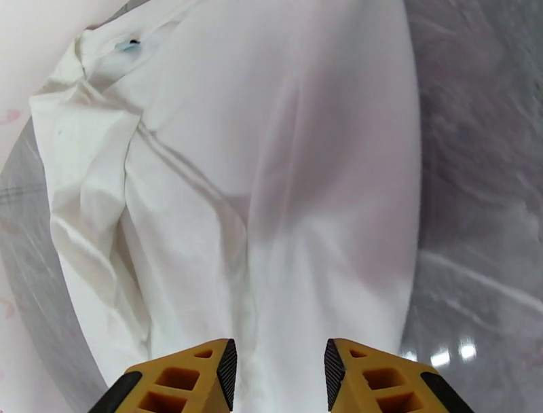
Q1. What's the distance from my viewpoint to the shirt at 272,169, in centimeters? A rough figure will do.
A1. 13cm.

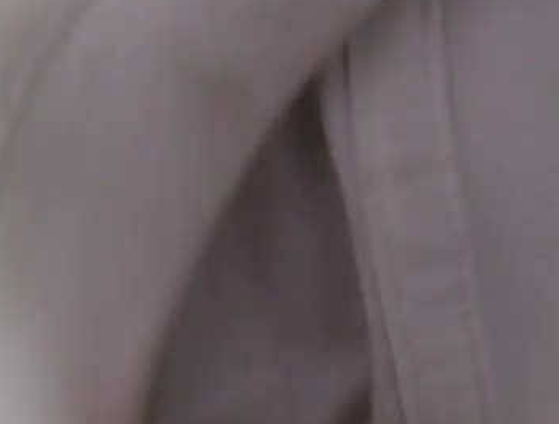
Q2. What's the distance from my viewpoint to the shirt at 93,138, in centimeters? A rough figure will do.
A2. 8cm.

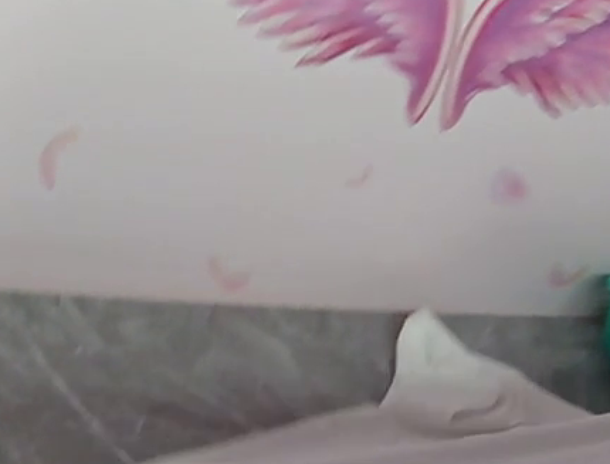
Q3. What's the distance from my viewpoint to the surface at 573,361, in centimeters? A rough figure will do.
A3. 78cm.

